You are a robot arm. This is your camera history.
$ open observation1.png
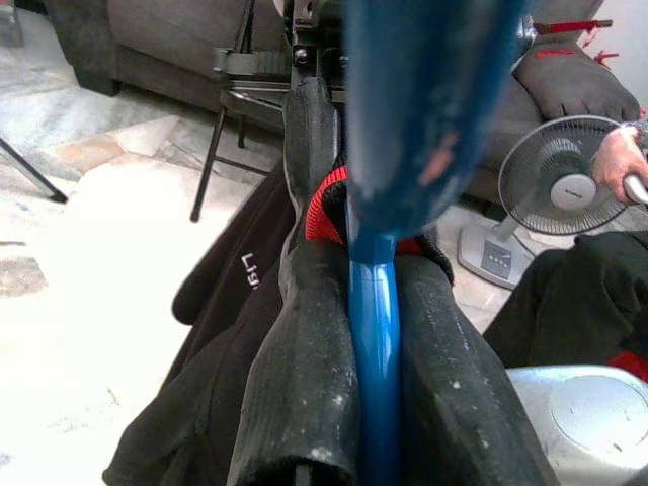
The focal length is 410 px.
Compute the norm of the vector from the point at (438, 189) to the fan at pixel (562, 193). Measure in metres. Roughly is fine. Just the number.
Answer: 1.25
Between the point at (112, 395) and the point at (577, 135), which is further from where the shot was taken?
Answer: point at (577, 135)
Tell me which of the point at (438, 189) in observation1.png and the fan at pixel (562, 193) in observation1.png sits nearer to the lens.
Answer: point at (438, 189) in observation1.png
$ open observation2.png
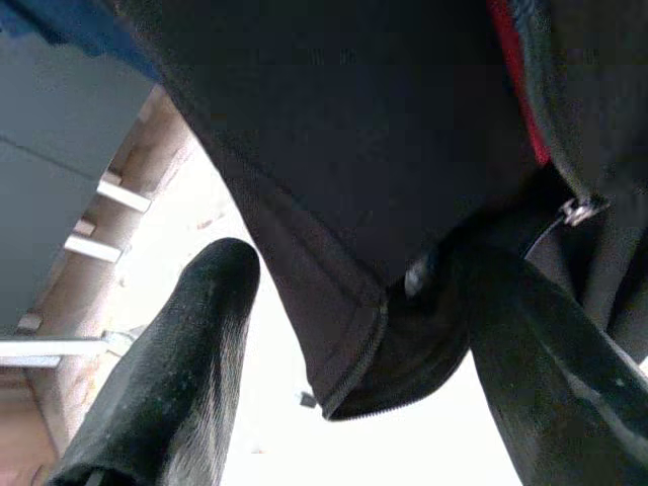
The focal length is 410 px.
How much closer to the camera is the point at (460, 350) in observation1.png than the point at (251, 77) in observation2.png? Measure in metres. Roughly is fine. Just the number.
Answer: 0.02
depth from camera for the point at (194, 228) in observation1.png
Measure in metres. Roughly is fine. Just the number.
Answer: 1.15
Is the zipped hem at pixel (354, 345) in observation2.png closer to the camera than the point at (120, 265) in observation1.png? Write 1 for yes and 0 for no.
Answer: 1
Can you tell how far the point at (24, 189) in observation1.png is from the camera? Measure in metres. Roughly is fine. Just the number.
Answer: 1.07
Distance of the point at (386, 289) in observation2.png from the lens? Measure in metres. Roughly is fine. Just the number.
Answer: 0.09
